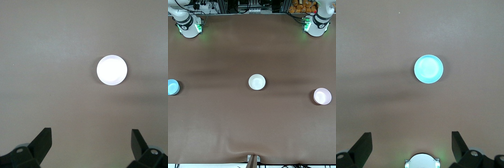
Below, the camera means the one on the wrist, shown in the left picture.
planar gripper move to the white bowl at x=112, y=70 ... 2.4 inches to the right, 3.6 inches up
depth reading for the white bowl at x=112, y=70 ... 22.3 inches
